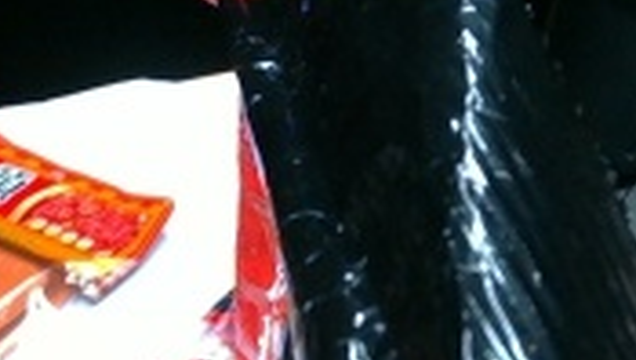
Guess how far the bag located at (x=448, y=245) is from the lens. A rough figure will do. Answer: 6cm
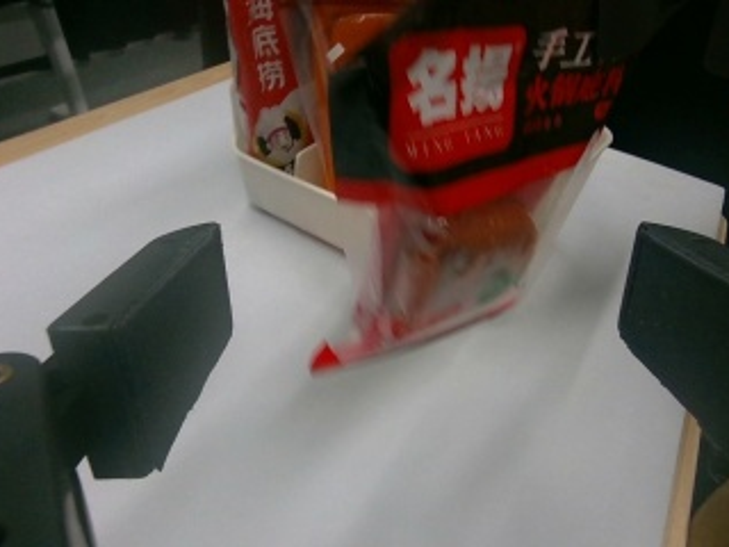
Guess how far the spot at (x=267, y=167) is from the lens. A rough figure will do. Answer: 33cm
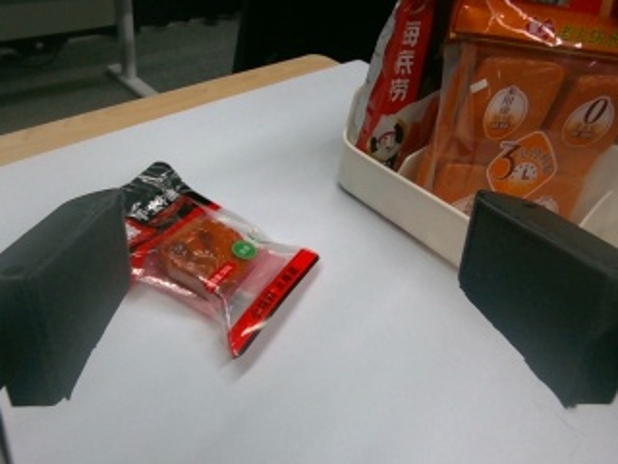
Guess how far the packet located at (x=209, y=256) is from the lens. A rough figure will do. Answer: 27cm
